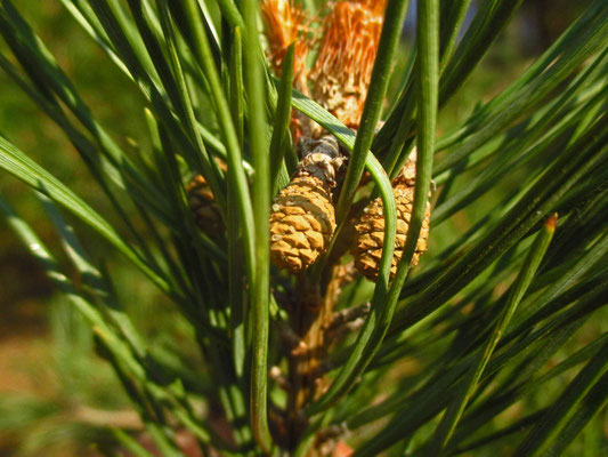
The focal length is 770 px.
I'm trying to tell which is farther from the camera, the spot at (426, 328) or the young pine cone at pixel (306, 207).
That's the spot at (426, 328).

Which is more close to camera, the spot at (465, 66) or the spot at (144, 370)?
The closer one is the spot at (465, 66).

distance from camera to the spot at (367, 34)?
Maybe 3.9 inches.

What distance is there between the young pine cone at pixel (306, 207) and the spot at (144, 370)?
Just about 1.5 inches.

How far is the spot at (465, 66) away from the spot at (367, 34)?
Close to 0.9 inches.

